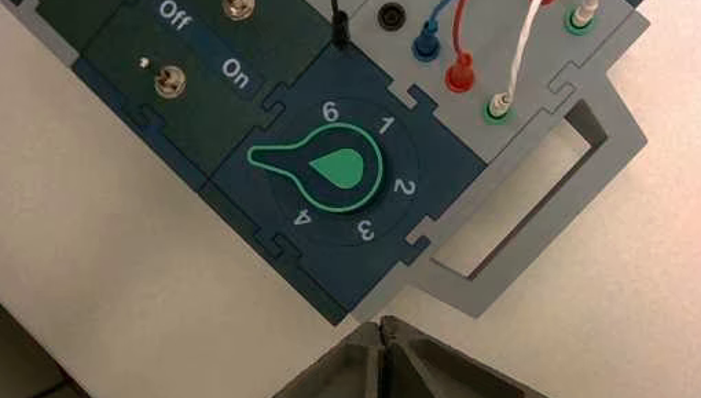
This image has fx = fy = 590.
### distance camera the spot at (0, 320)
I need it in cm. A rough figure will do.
60 centimetres

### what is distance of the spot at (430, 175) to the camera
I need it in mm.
289 millimetres

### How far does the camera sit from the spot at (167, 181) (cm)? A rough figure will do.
40 centimetres

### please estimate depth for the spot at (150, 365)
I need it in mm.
395 millimetres

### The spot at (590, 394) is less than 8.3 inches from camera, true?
no

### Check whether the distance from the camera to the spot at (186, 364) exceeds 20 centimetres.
yes

